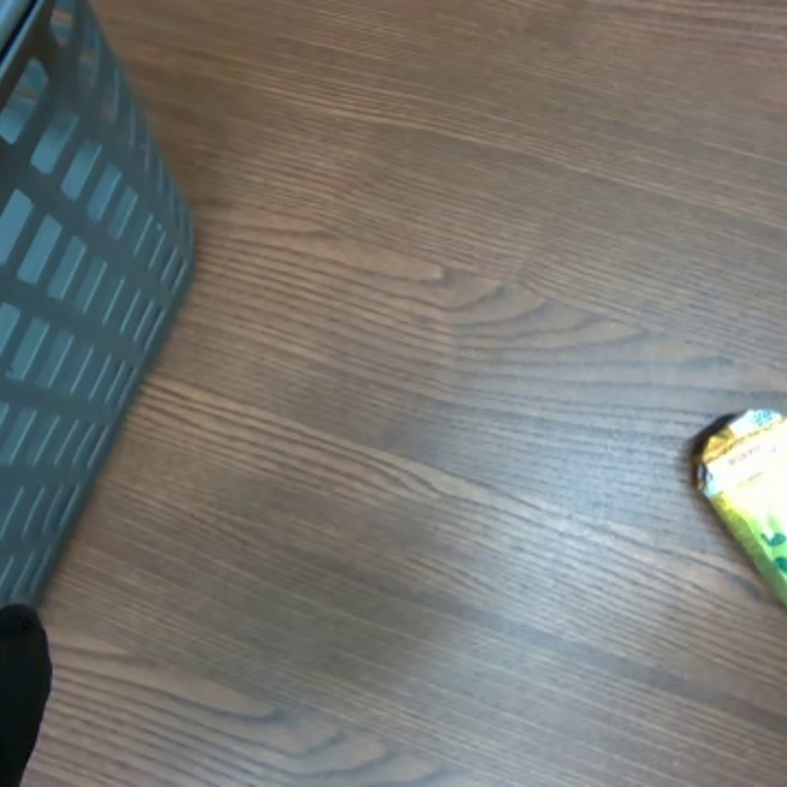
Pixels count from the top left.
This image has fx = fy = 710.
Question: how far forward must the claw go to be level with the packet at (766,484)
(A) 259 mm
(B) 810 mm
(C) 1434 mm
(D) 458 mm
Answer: A

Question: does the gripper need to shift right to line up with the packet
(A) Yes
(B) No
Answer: A

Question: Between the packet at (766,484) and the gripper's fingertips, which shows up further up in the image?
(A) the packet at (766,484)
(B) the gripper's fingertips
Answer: A

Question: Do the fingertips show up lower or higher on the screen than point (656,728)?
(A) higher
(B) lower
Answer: A

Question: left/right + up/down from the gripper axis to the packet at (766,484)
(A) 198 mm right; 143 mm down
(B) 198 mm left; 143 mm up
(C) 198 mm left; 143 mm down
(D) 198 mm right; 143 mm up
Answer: A

